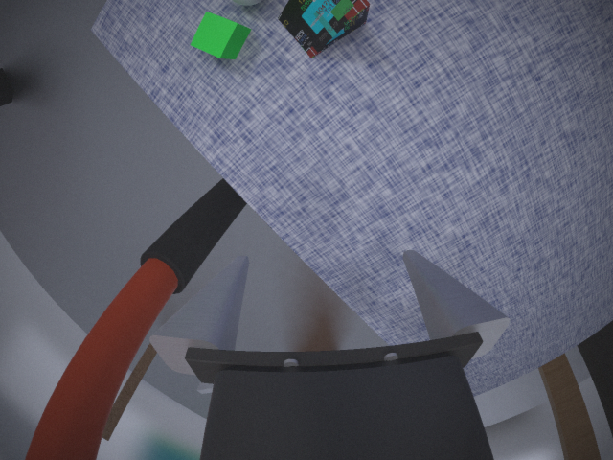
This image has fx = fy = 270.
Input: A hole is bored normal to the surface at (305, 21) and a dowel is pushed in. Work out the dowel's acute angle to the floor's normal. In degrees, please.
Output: 48
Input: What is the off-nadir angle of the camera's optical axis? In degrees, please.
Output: 33
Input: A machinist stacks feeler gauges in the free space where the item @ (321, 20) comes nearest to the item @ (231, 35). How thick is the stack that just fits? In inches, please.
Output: 1.1
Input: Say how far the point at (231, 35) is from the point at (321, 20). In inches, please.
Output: 3.2
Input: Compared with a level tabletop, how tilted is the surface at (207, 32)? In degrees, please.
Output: 0
